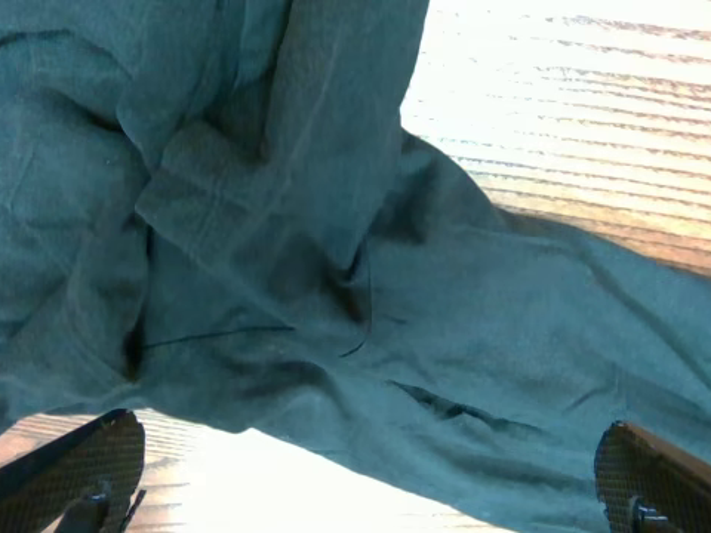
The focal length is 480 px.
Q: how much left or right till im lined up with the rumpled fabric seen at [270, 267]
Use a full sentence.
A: Lining my fingers up with the rumpled fabric seen at [270, 267] takes a sideways move of 1.7 inches left.
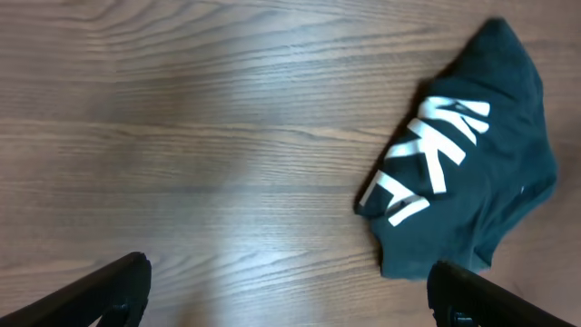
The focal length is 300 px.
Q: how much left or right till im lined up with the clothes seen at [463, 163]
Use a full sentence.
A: Lining my fingers up with the clothes seen at [463, 163] takes a sideways move of 7.4 inches right.
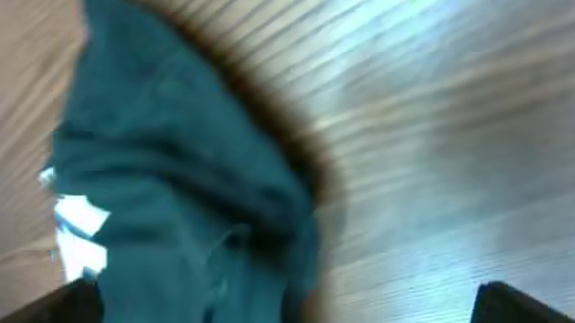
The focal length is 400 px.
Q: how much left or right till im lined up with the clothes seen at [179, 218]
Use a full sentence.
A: Lining my fingers up with the clothes seen at [179, 218] takes a sideways move of 2.4 inches left.
